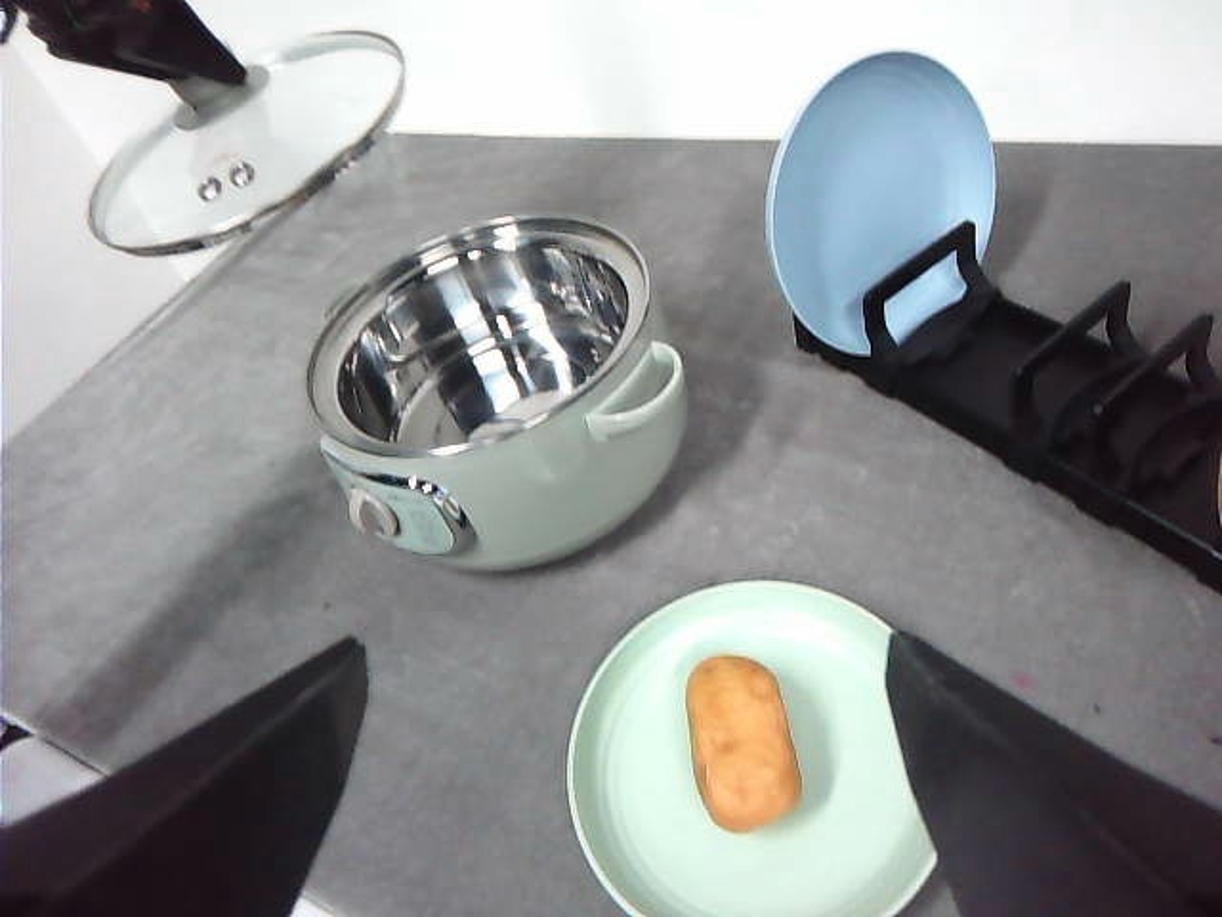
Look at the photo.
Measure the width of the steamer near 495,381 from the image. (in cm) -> About 22.2 cm
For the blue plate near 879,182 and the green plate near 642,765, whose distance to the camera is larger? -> The blue plate
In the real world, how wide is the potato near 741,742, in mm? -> About 49 mm
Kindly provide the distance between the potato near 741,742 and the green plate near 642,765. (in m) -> About 0.079 m
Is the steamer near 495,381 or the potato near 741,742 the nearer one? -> The potato
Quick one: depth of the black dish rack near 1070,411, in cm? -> About 54.5 cm
